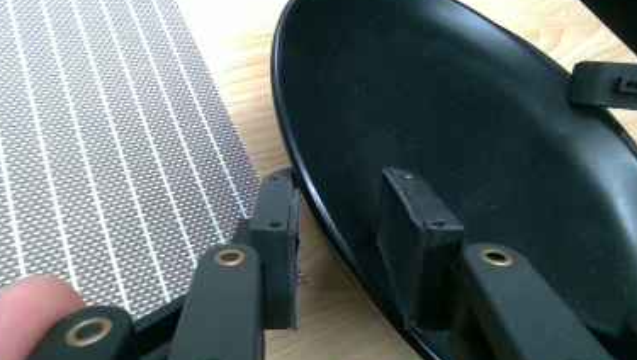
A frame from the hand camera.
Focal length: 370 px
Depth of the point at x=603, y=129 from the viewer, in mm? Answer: 209 mm
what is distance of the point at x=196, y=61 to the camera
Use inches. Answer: 7.3 in
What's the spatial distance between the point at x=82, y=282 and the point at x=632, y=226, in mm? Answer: 243 mm
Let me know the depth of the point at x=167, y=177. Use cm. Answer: 14.9 cm
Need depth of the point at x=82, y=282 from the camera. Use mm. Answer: 120 mm
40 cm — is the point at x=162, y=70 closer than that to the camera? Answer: yes
